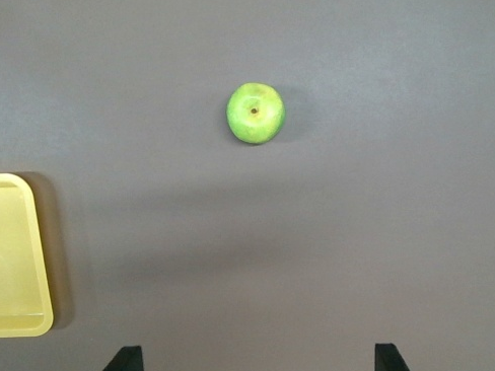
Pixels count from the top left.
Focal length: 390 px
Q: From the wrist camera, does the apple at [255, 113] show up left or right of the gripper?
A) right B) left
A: B)
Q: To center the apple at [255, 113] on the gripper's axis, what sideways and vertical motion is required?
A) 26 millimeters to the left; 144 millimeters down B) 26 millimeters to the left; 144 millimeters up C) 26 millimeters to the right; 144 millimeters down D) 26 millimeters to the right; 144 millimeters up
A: B)
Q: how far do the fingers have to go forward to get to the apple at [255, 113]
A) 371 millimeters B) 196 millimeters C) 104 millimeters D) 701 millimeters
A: A)
